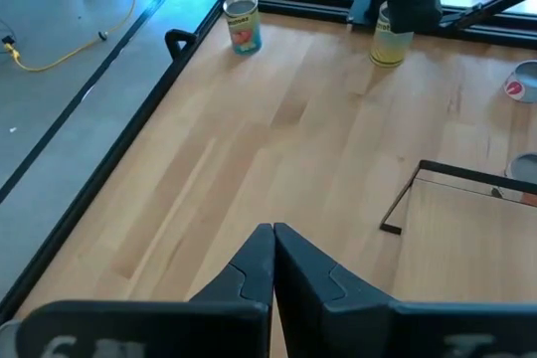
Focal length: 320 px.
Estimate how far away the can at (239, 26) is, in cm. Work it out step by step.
True size: about 6.1 cm
Edge pixels: (229, 28), (258, 24)
Size in the image = sqrt((258 - 229)^2 + (28 - 24)^2) = 29 px
Depth = focal length * true size / size in the image = 320 * 6.1 / 29 = 67.3 cm
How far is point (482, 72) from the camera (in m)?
0.58
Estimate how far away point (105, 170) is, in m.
0.60
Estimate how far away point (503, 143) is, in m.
0.51
